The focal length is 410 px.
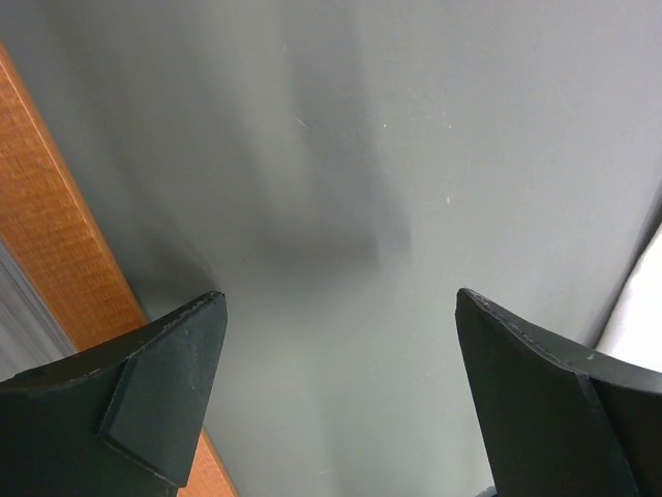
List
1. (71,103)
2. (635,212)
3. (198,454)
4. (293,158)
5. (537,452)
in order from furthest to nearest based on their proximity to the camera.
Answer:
(635,212), (198,454), (293,158), (71,103), (537,452)

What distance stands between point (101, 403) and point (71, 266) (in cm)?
5.3

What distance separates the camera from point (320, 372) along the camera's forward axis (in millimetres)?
186

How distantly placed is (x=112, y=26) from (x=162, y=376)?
3.66 inches

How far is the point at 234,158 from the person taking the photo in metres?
0.133

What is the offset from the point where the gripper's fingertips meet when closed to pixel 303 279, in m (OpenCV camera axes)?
(-0.014, -0.007, 0.013)

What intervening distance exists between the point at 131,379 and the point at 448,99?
138mm

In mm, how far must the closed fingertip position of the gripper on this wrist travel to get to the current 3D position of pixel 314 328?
31

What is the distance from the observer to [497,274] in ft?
0.662

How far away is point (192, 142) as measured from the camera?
0.414 ft

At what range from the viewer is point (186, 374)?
0.113 metres

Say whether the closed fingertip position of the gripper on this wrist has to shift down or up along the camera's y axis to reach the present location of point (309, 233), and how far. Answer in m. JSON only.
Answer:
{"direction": "up", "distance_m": 0.025}

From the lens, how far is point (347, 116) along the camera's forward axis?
14.1 cm

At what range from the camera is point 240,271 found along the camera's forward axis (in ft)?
0.494

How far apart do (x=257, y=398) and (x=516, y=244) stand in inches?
5.62

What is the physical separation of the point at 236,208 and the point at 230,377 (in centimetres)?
7.4

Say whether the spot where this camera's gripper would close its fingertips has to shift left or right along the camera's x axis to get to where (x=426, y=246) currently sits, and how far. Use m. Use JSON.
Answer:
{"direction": "right", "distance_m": 0.039}

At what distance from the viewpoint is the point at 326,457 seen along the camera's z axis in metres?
0.213

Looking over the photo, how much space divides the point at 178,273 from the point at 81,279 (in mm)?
34

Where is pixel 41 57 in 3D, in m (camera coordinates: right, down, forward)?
(-0.077, -0.050, 0.104)

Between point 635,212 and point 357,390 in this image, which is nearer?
point 357,390

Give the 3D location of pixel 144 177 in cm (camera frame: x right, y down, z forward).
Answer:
(-6.0, -2.2, 12.5)

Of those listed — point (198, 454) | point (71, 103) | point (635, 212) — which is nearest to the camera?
point (71, 103)

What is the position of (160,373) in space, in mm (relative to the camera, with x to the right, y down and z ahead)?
(-43, 30, 97)

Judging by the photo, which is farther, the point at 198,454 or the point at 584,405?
the point at 198,454

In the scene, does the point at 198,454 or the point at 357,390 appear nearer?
the point at 198,454

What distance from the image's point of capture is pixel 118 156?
0.395 ft
